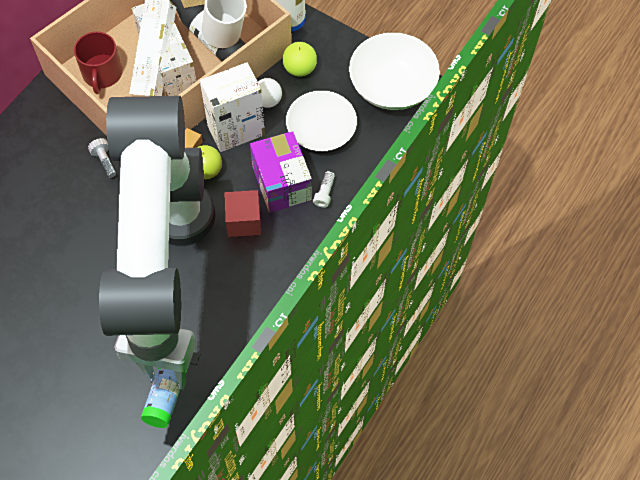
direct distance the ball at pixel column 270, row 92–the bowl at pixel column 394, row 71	26cm
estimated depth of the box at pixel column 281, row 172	186cm
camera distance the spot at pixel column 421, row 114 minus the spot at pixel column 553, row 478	-120cm
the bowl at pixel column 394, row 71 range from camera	206cm
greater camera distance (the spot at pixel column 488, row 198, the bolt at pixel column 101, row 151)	the spot at pixel column 488, row 198
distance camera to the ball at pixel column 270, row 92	198cm
